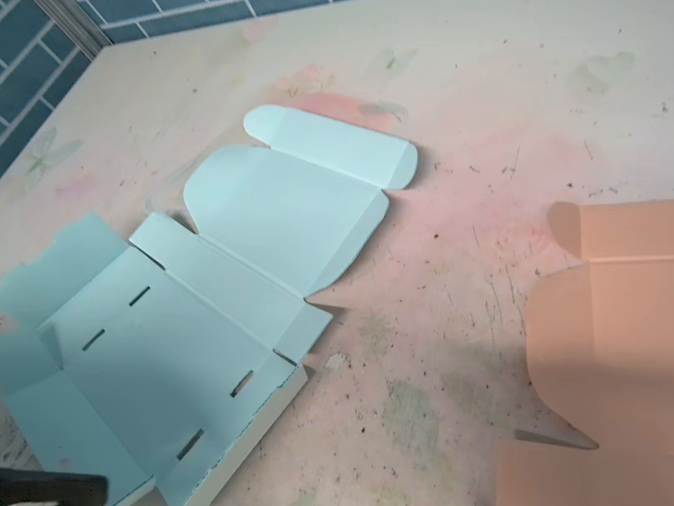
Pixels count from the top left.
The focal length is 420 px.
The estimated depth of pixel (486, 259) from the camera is 26.4 cm.
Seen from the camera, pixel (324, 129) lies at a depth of 39.8 cm.
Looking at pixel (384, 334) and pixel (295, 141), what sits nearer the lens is pixel (384, 334).
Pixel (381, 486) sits 21.9 cm from the camera.
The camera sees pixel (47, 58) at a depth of 76.8 cm.
